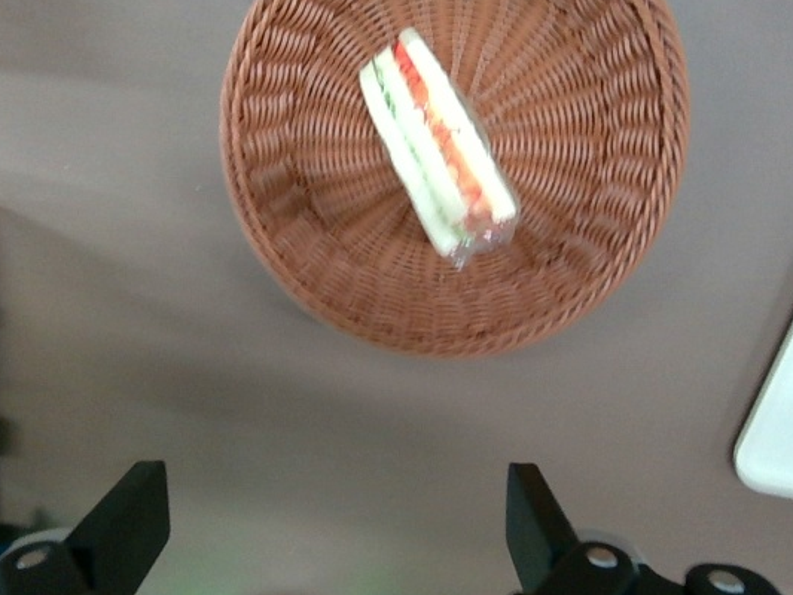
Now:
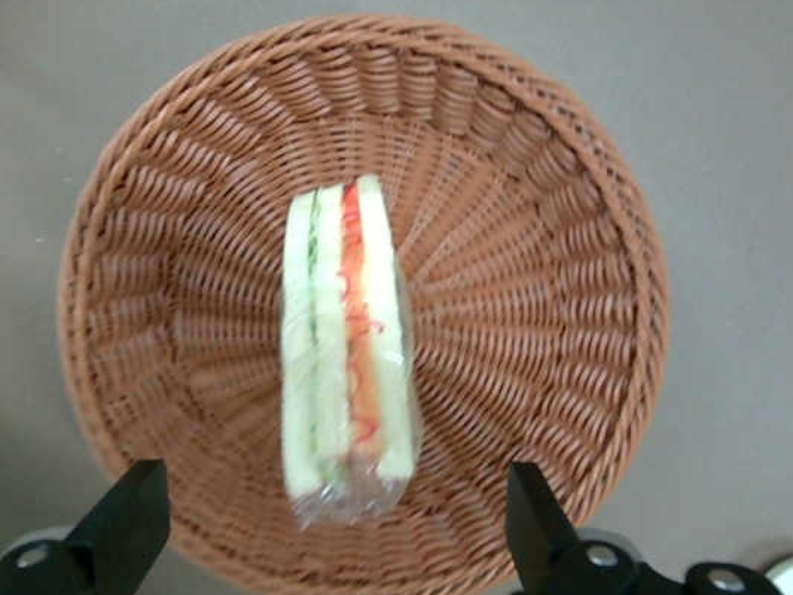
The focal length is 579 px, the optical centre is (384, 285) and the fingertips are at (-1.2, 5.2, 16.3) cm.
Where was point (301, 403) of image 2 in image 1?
[425, 198]
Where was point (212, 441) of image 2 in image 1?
[373, 277]
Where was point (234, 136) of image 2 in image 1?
[297, 47]
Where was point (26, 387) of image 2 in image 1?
[235, 293]
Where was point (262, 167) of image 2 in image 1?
[326, 61]
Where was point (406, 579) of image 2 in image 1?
[548, 310]
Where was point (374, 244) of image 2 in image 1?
[430, 76]
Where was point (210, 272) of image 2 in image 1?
[323, 156]
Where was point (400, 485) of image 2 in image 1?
[511, 222]
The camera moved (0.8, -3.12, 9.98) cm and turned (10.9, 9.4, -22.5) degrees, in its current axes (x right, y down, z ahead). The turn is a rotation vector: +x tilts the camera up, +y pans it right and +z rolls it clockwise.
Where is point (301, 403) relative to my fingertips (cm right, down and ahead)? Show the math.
In image 1: (425, 198)
Lens distortion: small
With the camera's turn undone = (425, 198) rotated by (-10.9, -9.4, 22.5) degrees = (341, 310)
Parallax in y = 310 - 403 = -93 px
Pixels from centre = 310 - 285 = 25 px
Depth = (focal length × move down - pixels from centre × move ahead) / parallax = (579 × (-3.12) - 25 × 9.98) / (-93) = (-1806.48 - 249.5) / (-93) = -2055.98 / (-93) = 22.1 cm
Right of the camera = (x - centre x) × depth / focal length = (301 - 384) × 22.1 / 579 = -3.2 cm
Down from the camera = (y - centre y) × depth / focal length = (403 - 285) × 22.1 / 579 = 4.5 cm
From the fingertips = (right, down, depth) - fingertips = (-3.2, 4.5, 22.1) - (-1.2, 5.2, 16.3) = (-2.0, -0.7, 5.8) cm
If I closed now, would that point be between the fingertips? no
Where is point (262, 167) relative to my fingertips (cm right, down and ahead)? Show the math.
In image 1: (326, 61)
Lens distortion: small
With the camera's turn undone = (326, 61) rotated by (-10.9, -9.4, 22.5) degrees = (303, 152)
Parallax in x = 303 - 262 = 41 px
Pixels from centre = 303 - 384 = -81 px
Depth = (focal length × move right - pixels from centre × move ahead) / parallax = (579 × 0.8 - (-81) × 9.98) / 41 = (463.2 - (-808.38)) / 41 = 1271.58 / 41 = 31.0 cm
Right of the camera = (x - centre x) × depth / focal length = (262 - 384) × 31.0 / 579 = -6.5 cm
Down from the camera = (y - centre y) × depth / focal length = (167 - 285) × 31.0 / 579 = -6.3 cm
From the fingertips = (right, down, depth) - fingertips = (-6.5, -6.3, 31.0) - (-1.2, 5.2, 16.3) = (-5.3, -11.5, 14.7) cm
If I closed now, would that point be between the fingertips? no
